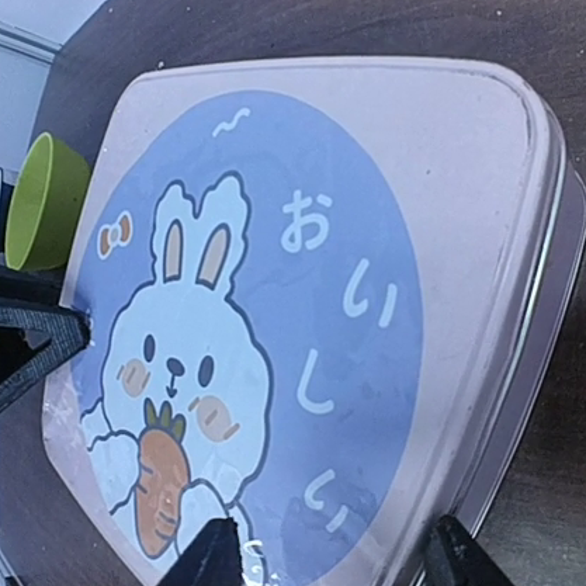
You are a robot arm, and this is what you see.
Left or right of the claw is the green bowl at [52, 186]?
left
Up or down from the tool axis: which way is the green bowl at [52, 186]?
up
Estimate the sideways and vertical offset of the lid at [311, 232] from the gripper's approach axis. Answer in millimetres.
left: 5 millimetres, up: 51 millimetres
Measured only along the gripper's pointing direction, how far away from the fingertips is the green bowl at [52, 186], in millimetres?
232 millimetres
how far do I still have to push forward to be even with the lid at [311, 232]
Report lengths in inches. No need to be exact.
2 inches
